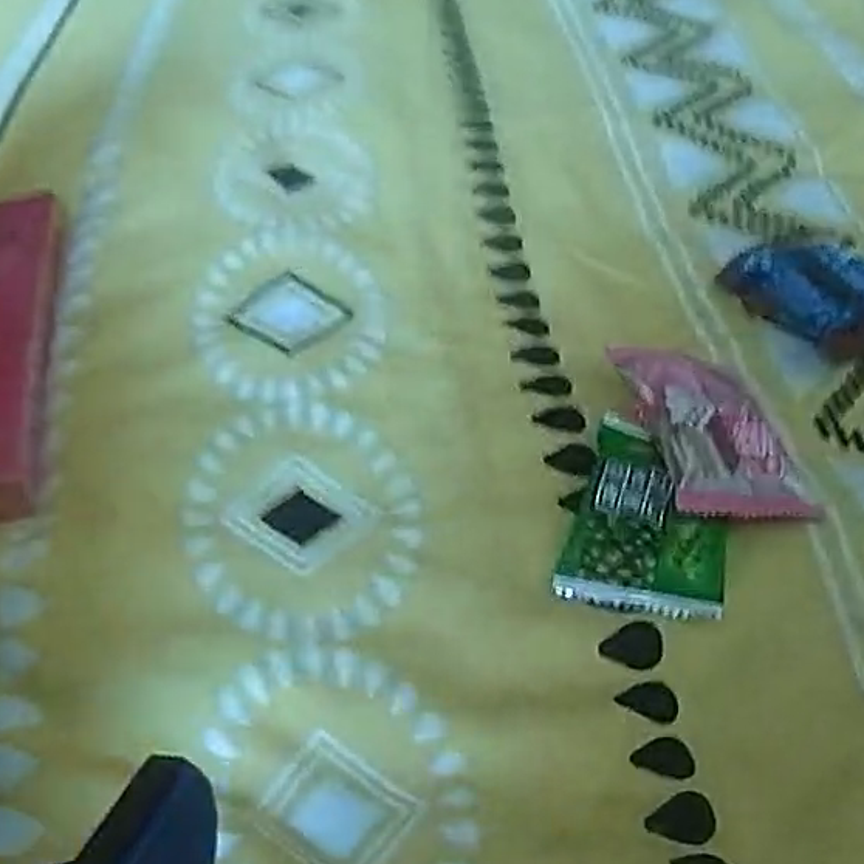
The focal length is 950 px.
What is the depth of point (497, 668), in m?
0.265
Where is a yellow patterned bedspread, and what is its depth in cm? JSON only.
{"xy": [398, 61], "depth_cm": 48.1}
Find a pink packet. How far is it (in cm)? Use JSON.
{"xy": [708, 440], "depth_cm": 30.4}
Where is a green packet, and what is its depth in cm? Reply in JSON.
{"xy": [641, 548], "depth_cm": 28.6}
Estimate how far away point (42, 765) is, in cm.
23.0
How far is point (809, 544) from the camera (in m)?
0.300
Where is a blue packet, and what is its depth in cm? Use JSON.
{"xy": [824, 293], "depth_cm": 35.9}
